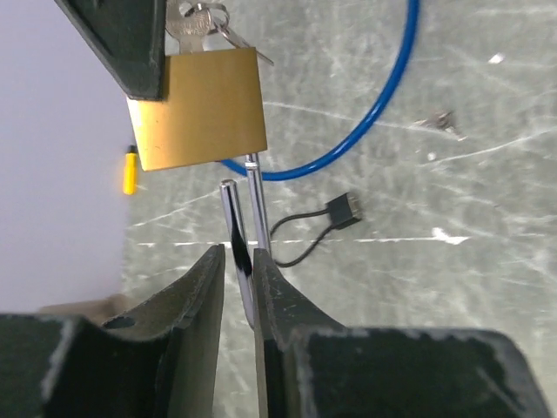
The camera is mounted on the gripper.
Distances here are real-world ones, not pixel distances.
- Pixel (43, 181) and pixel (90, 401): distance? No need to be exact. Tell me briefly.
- That's roughly 69 cm.
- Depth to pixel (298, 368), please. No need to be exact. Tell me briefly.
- 3 cm or so.
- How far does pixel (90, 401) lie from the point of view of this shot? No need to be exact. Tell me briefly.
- Estimated at 4 cm.
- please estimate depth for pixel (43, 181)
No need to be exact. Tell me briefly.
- 61 cm from the camera.
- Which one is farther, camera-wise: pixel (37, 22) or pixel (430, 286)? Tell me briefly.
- My answer is pixel (37, 22).
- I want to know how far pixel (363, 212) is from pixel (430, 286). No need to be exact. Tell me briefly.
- approx 10 cm
